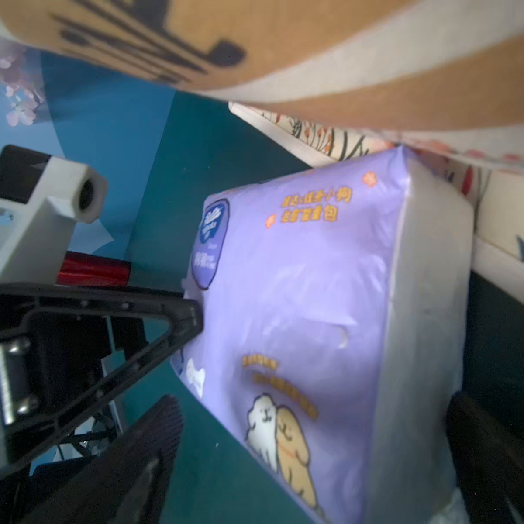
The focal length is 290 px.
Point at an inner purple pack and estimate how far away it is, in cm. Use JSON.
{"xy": [295, 277], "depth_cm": 10.1}
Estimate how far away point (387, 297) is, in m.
0.078
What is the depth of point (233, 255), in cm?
13.7
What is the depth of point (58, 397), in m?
0.120
